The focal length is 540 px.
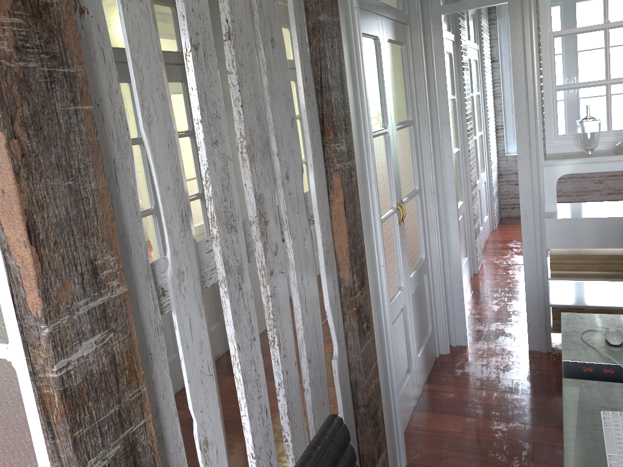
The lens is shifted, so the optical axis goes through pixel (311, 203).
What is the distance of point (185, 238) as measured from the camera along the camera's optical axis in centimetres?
122

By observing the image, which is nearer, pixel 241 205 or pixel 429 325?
pixel 429 325

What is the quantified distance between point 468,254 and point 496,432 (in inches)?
89.1

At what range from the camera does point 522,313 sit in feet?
13.1

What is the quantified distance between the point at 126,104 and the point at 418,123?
2677 mm

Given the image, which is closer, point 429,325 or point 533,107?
point 533,107

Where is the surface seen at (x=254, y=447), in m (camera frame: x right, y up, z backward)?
(-0.15, -0.66, -1.44)

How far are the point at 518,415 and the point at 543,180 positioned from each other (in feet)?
4.50

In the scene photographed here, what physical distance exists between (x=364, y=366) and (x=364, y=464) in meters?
0.43

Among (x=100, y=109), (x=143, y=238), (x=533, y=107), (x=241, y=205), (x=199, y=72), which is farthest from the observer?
(x=241, y=205)

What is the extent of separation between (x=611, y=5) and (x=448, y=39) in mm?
1315

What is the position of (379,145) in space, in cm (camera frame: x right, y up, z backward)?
(33, 28, -262)

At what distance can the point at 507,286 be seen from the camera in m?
4.56

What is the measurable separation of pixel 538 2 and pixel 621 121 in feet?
2.90

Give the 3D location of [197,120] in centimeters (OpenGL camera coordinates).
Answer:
(-27, 20, -129)

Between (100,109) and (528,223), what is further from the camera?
(528,223)

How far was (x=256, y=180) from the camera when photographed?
1.51 metres

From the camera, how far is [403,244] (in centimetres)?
288

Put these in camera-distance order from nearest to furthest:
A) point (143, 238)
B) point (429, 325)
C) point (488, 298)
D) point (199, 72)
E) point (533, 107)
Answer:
1. point (143, 238)
2. point (199, 72)
3. point (533, 107)
4. point (429, 325)
5. point (488, 298)

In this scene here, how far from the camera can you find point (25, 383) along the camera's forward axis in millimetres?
1340

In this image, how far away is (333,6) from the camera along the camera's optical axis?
198 centimetres

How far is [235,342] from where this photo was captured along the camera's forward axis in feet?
4.55

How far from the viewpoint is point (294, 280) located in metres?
1.71
